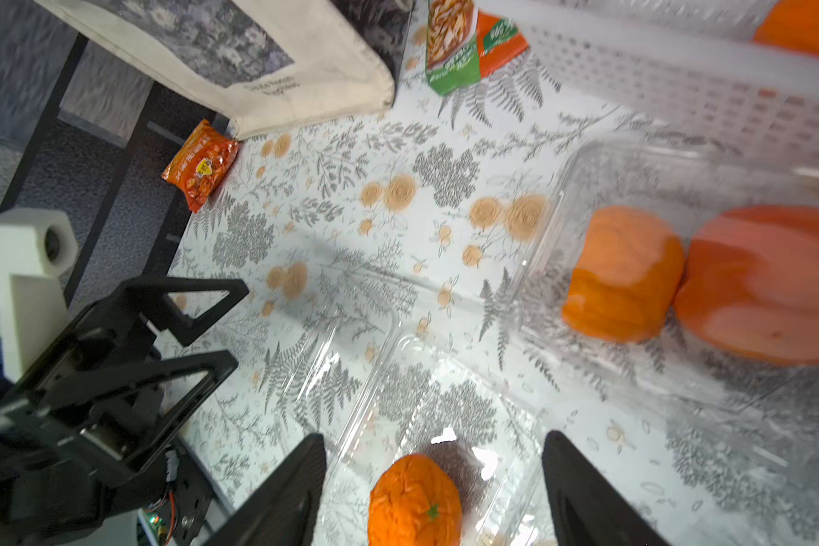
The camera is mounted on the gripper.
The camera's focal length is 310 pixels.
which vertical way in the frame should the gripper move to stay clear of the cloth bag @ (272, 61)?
Down.
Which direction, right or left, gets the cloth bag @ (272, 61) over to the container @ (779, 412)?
Right.
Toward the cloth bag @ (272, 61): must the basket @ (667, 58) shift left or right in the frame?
Left.
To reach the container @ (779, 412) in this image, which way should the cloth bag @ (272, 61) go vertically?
Down.
